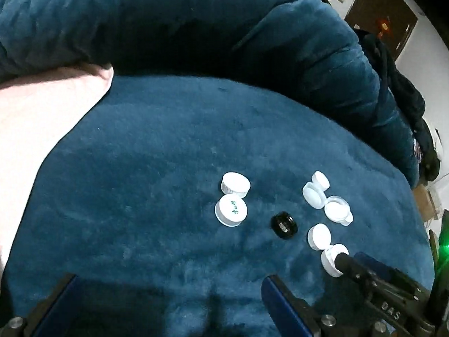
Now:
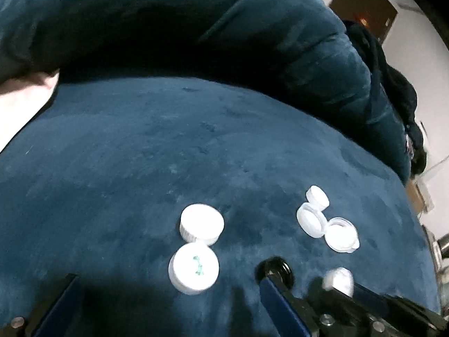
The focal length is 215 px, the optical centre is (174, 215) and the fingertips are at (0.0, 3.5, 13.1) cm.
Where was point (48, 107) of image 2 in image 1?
[107, 95]
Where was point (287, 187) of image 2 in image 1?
[296, 171]
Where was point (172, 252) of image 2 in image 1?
[216, 200]
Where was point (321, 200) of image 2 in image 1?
[323, 183]
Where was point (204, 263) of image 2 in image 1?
[238, 206]
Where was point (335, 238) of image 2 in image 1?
[331, 211]
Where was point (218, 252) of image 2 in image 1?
[246, 202]
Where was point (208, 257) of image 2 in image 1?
[240, 203]
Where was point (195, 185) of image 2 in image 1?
[230, 162]
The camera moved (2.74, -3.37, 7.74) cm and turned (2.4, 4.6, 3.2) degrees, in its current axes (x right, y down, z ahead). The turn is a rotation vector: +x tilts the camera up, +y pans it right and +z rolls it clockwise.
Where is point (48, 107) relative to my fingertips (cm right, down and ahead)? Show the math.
Same point in image 1: (107, 95)
Lens distortion: too large to triangulate
Depth by eye ≈ 22.5 cm
Right of the camera ≈ -17.0 cm
Down from the camera ≈ -14.5 cm
Offset = (right, down, depth) - fingertips = (-17.0, -14.5, 22.5) - (0.0, 3.5, 13.1) = (-17.0, -18.0, 9.4) cm
Between the fingers? no
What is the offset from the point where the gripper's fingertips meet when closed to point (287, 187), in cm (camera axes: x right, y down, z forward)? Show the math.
Same point in image 1: (296, 171)
Lens distortion: too large to triangulate
Depth by eye ≈ 22.7 cm
Right of the camera ≈ 13.4 cm
Down from the camera ≈ -3.3 cm
Offset = (right, down, depth) - fingertips = (13.4, -3.3, 22.7) - (0.0, 3.5, 13.1) = (13.4, -6.8, 9.6) cm
Between the fingers? no
